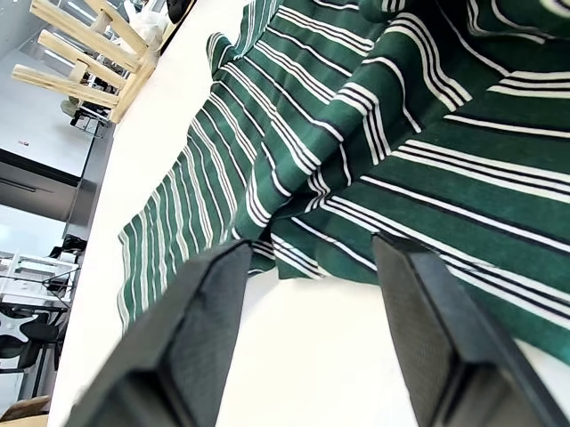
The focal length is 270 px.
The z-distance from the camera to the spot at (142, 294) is 29.3 cm.
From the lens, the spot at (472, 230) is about 10.9 cm away.
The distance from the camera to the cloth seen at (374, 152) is 14.5 cm.
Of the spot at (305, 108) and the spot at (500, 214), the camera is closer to the spot at (500, 214).
